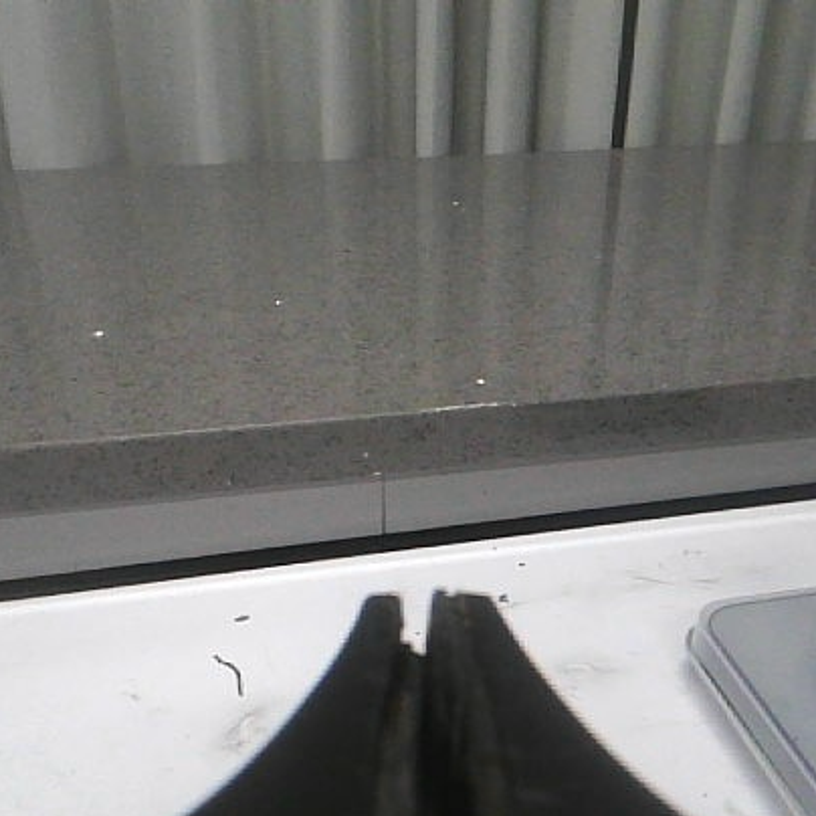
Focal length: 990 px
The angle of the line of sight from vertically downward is 64 deg.
